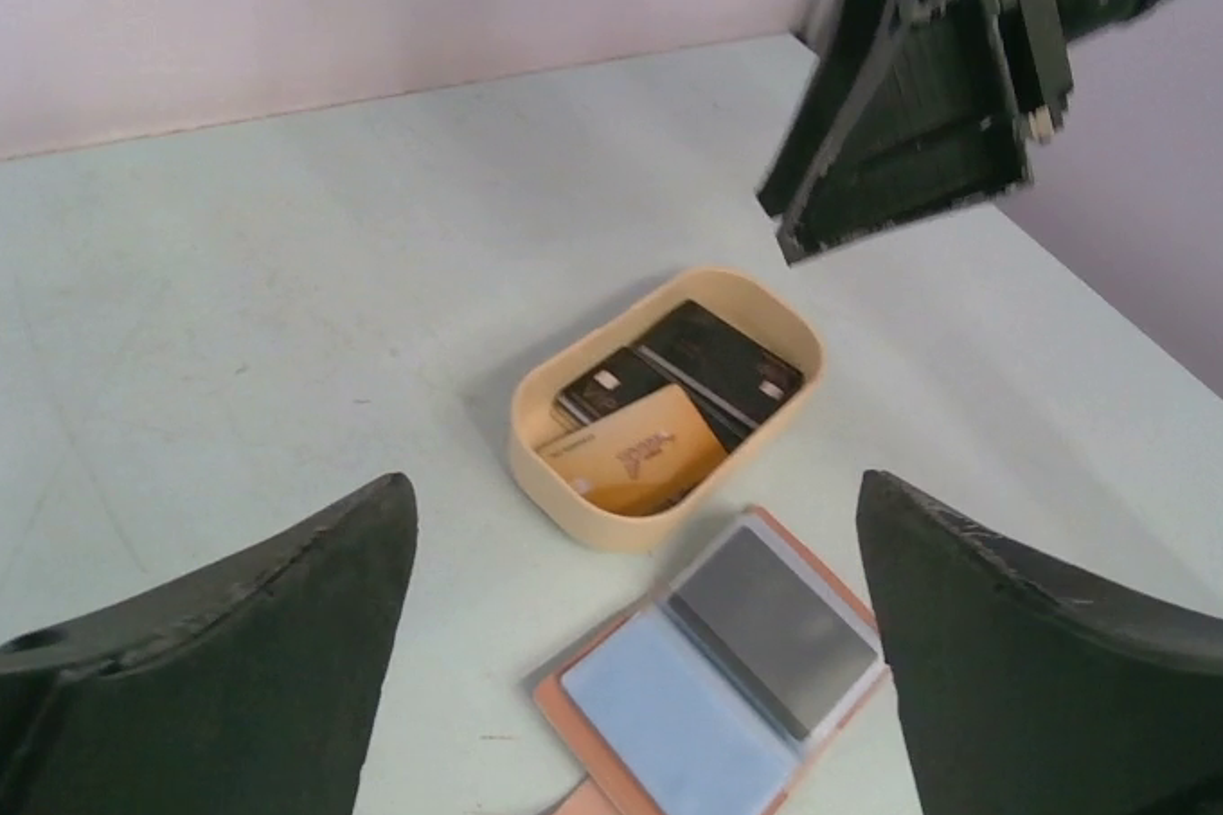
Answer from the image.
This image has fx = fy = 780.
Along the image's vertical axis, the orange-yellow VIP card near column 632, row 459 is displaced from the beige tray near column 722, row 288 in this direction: down.
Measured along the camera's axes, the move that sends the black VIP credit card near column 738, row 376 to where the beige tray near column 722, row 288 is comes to 0.7 cm to the left, 5.4 cm up and 2.2 cm forward.
